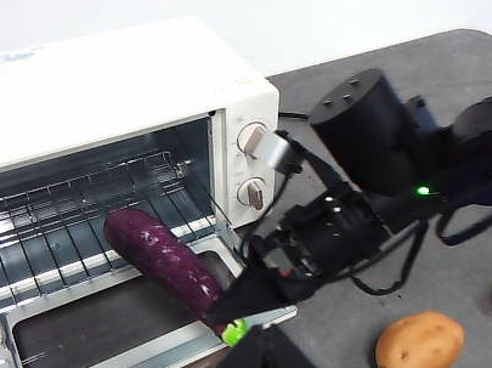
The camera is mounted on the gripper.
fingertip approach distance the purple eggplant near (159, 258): 38.8 cm
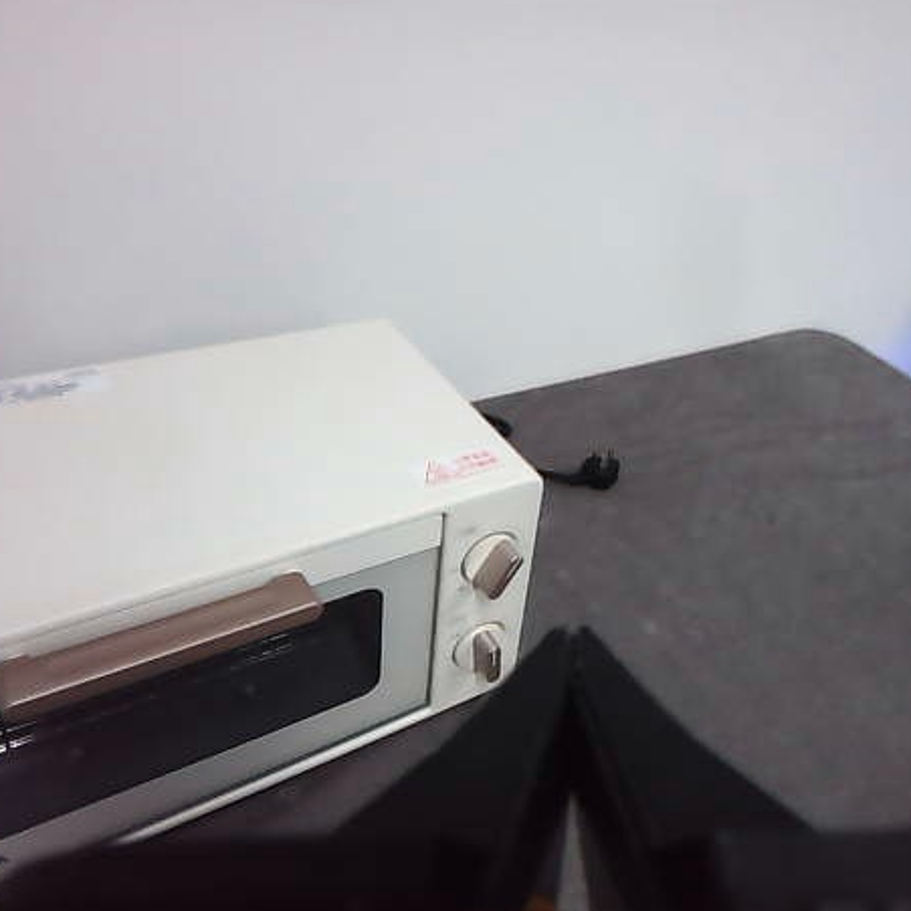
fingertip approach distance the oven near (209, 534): 30.2 cm
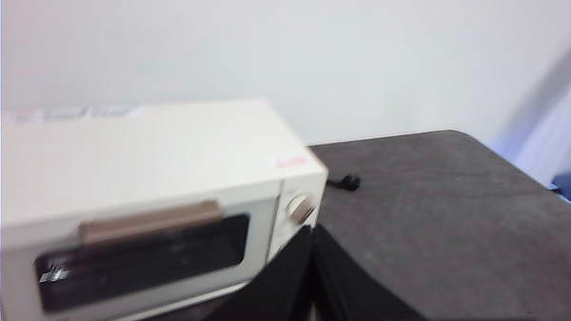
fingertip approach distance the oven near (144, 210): 28.1 cm
